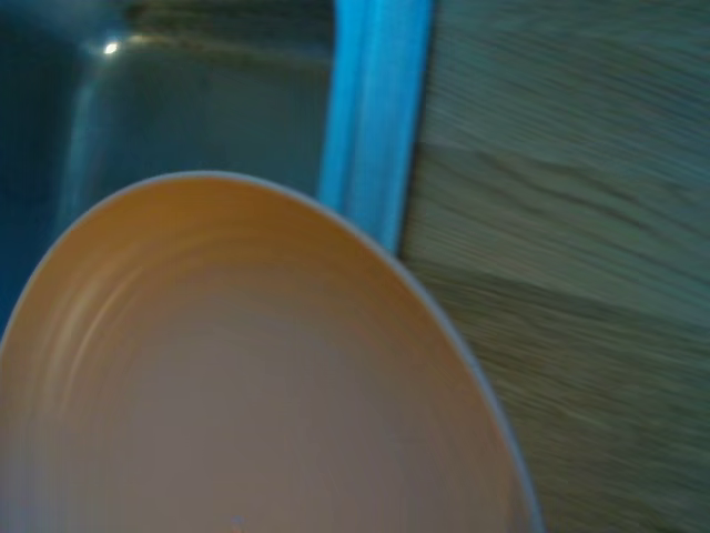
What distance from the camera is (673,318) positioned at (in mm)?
262

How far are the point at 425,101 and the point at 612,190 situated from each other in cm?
9.0

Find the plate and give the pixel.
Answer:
(256,389)

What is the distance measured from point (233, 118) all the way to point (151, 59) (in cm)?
6.5

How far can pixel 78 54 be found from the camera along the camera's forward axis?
383mm

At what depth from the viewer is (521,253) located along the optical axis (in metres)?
0.28

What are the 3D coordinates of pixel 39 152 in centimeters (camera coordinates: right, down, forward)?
(-18.5, -6.7, 38.2)

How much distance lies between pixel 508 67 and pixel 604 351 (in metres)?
0.13

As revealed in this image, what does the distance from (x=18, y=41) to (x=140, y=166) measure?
9.3 cm

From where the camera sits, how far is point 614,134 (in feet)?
0.89

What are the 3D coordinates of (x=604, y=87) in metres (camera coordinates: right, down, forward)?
(0.098, -0.074, 0.273)

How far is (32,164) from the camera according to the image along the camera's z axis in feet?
1.25

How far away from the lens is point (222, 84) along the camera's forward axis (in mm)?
349

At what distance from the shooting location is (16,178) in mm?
375

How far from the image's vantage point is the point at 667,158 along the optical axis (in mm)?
264
